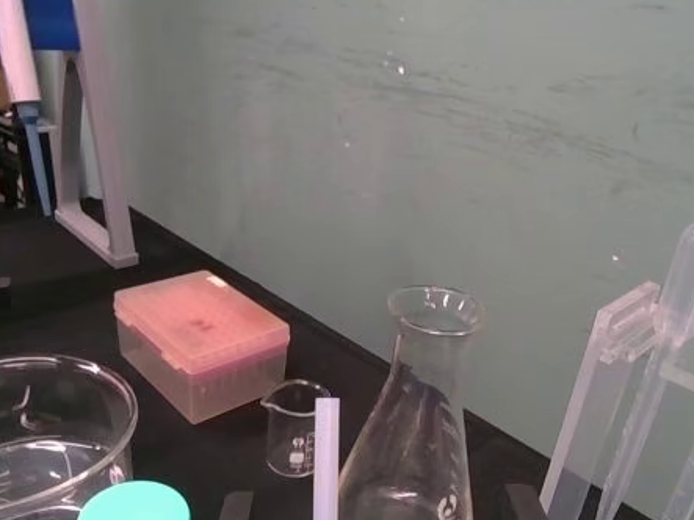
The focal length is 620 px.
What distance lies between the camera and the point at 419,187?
80.4 centimetres

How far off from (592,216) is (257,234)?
61.6 centimetres

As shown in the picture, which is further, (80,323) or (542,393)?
(542,393)

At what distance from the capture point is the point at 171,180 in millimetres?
1294

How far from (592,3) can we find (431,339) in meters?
0.480

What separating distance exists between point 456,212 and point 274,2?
0.439 meters

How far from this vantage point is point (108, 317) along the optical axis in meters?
0.539

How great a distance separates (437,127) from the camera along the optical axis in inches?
30.12

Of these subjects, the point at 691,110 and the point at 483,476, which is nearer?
the point at 483,476

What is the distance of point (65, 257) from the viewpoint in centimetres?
64.4

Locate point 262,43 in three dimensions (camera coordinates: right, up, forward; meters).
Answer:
(-0.132, 0.337, 0.979)

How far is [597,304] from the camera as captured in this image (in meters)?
0.654

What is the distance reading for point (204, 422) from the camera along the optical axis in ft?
1.386

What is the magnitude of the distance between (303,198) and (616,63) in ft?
1.683

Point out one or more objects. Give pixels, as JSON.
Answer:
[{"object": "rod", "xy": [323, 519]}]

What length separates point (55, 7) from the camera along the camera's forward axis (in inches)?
22.47

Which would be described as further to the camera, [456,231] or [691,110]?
[456,231]

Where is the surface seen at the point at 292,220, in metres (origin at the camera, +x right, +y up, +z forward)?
(-0.090, 0.064, 1.015)
